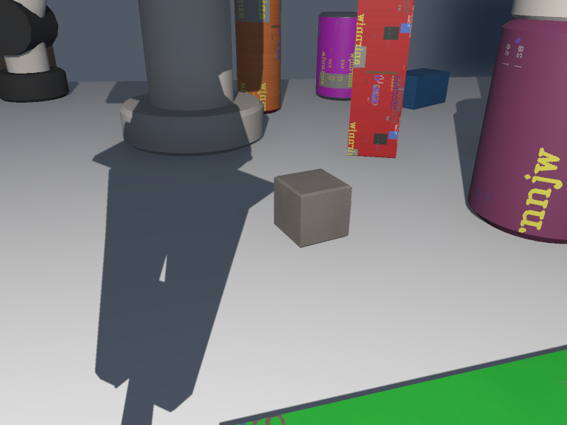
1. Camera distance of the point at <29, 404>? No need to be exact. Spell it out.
Sixteen centimetres
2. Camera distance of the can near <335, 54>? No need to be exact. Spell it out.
Sixty centimetres
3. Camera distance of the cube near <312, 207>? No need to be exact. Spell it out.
Twenty-five centimetres
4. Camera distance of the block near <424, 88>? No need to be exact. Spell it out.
Fifty-eight centimetres
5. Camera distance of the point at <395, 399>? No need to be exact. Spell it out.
Fifteen centimetres
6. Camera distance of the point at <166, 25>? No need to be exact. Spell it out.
Thirty-nine centimetres
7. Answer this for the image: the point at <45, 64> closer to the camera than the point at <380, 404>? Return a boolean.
False
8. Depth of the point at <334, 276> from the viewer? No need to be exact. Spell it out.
Twenty-three centimetres
